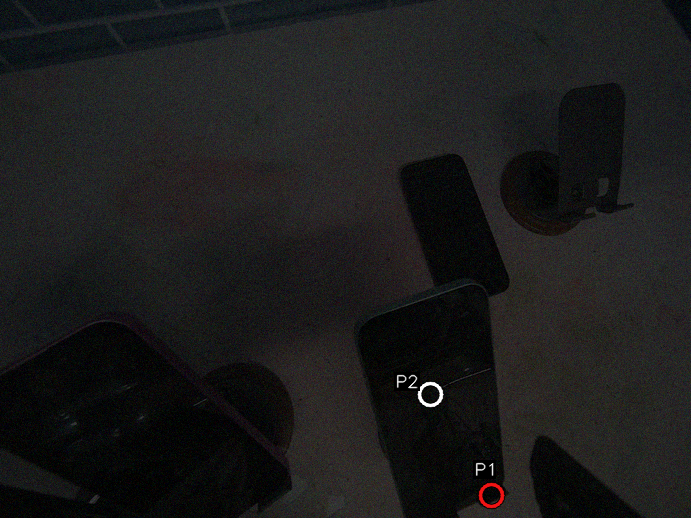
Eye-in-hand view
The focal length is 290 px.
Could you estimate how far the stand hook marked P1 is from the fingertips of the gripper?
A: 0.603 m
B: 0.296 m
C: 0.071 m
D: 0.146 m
D
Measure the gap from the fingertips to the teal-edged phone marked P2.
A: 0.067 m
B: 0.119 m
A
